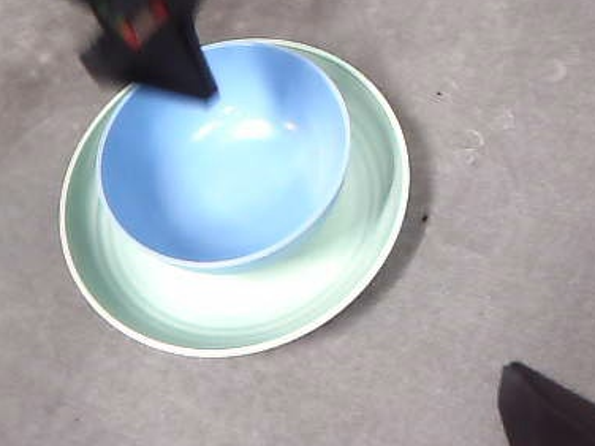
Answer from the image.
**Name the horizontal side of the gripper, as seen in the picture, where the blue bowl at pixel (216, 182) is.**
left

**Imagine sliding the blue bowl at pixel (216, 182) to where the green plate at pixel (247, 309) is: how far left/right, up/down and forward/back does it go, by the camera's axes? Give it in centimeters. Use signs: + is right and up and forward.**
(1.8, -7.1, -3.7)

